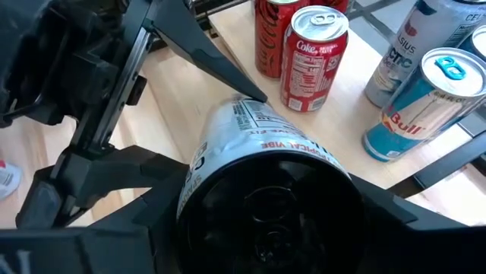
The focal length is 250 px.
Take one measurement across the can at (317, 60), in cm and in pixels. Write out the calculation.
Real size ≈ 6.3 cm
Opposite edges: (284, 48), (337, 68)
Size in pixels = √((337 - 284)² + (68 - 48)²) = 57 px
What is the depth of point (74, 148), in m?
0.136
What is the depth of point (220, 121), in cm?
10.9
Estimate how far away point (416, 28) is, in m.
0.237
